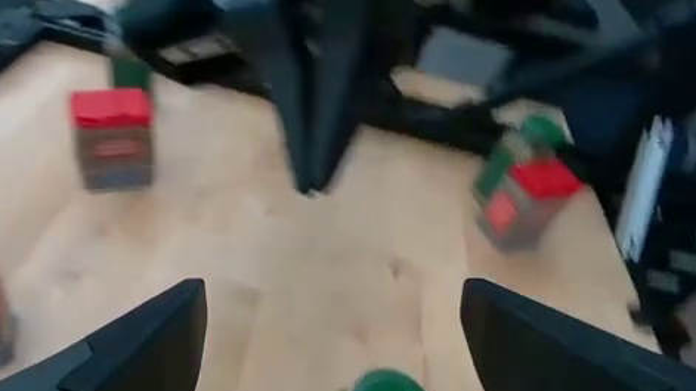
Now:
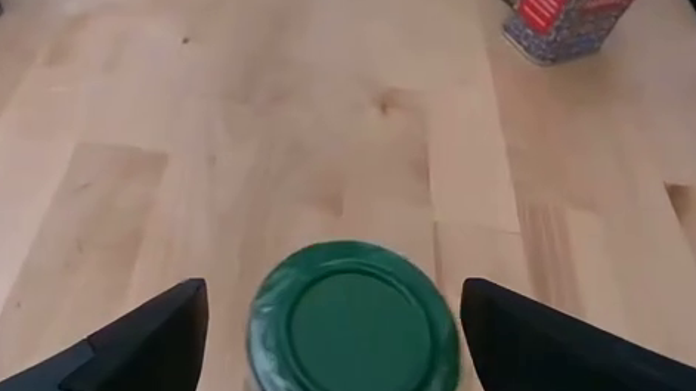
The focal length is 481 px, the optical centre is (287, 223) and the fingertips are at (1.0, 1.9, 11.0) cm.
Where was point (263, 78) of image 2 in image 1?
[319, 243]
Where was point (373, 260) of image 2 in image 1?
[393, 379]
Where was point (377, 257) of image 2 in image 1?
[395, 377]
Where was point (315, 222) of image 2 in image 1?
[350, 345]
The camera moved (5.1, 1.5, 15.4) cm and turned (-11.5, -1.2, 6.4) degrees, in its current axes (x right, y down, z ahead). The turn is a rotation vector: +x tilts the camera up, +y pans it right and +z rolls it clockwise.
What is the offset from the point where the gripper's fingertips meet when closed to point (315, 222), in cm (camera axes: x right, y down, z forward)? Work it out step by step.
In image 1: (350, 345)
Lens distortion: small
Without the rotation = (350, 345) rotated by (11.5, 1.2, -6.4) degrees = (366, 238)
Parallax in x = 366 - 315 = 51 px
Pixels from centre = 366 - 287 = 79 px
Depth = (focal length * move right - pixels from centre * move ahead) / parallax = (481 * 5.1 - 79 * 15.4) / 51 = (2453.1 - 1216.6) / 51 = 1236.5 / 51 = 24.2 cm
Right of the camera = (x - centre x) * depth / focal length = (315 - 287) * 24.2 / 481 = 1.4 cm
Down from the camera = (y - centre y) * depth / focal length = (222 - 223) * 24.2 / 481 = -0.1 cm
From the fingertips = (right, down, depth) - fingertips = (1.4, -0.1, 24.2) - (1.0, 1.9, 11.0) = (0.4, -2.0, 13.2) cm
Between the fingers? no
